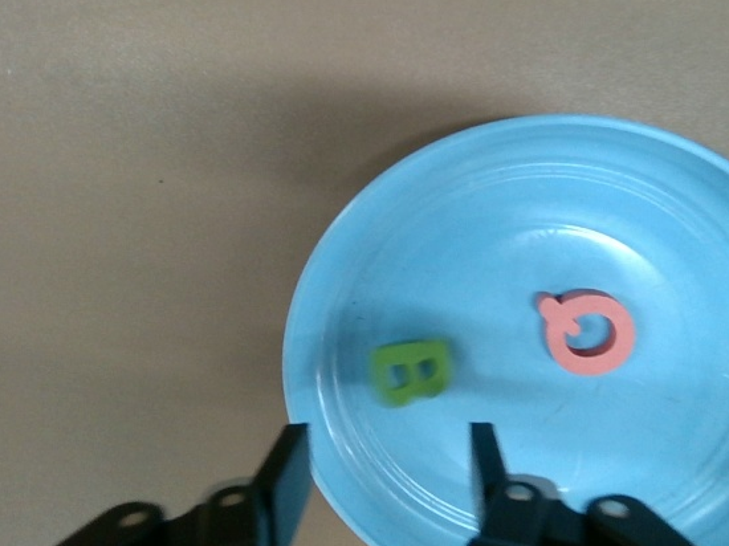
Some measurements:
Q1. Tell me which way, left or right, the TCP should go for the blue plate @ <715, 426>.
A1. Right

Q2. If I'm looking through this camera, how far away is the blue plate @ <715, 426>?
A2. 19.6 cm

